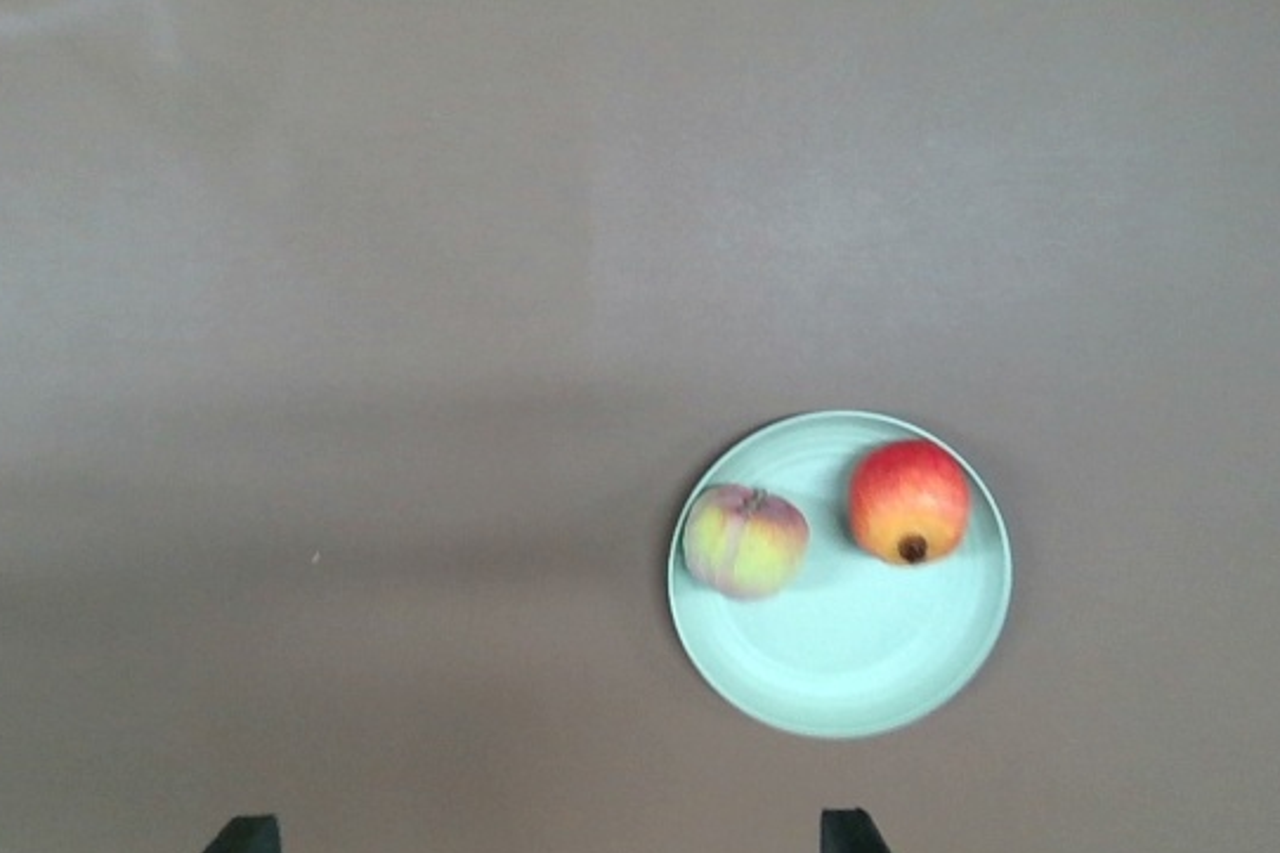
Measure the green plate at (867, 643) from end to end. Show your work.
Actual size ≈ 22.9 cm
Edge pixels: (669, 574), (1009, 574)
Size in pixels = 1009 - 669 = 340 px
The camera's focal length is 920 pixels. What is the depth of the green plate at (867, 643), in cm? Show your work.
Depth = focal length * actual size / size in pixels = 920 * 22.9 / 340 = 62.0 cm
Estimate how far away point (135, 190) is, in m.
0.64
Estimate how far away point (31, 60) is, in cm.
62.9
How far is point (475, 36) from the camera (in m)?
0.60
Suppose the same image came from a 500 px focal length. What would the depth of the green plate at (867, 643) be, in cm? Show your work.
Depth = focal length * actual size / size in pixels = 500 * 22.9 / 340 = 33.7 cm
